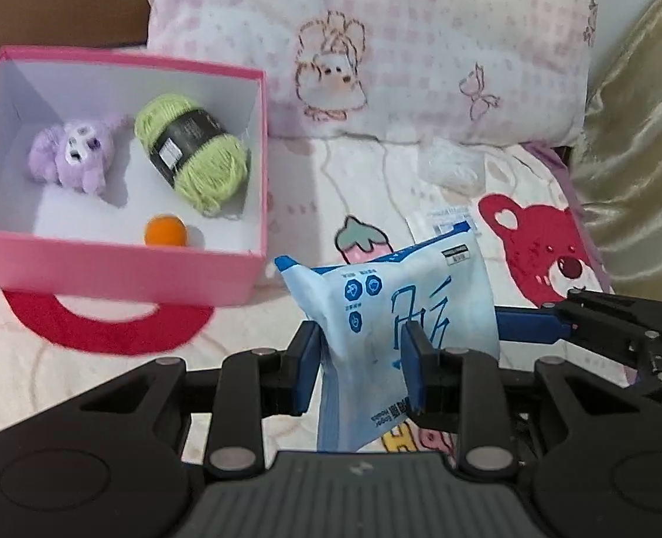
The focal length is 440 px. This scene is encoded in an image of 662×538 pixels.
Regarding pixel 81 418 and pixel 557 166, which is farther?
pixel 557 166

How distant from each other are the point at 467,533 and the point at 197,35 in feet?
1.55

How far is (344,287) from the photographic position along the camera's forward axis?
15.3 cm

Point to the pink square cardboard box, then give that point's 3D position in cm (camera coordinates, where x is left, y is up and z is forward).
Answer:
(108, 267), at (16.9, -0.2, 30.2)

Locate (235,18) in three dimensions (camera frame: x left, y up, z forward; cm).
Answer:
(10.5, 26.2, 40.2)

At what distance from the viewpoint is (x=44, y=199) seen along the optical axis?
37.1 centimetres

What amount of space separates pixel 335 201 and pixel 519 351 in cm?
27.4

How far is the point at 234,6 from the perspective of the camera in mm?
396

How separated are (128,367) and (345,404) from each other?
261mm

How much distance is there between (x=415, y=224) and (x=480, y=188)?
13.7 cm

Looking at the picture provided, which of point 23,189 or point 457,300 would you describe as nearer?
point 457,300

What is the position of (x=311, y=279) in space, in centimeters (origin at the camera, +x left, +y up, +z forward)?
(0.7, -0.4, 15.4)

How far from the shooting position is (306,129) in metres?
0.50

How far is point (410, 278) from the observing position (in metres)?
0.17

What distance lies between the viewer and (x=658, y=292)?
70.5cm

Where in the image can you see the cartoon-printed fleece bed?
(78, 384)

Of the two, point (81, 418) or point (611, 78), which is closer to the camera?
point (81, 418)

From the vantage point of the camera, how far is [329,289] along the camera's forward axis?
0.498 feet

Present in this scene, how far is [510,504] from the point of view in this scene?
51 mm
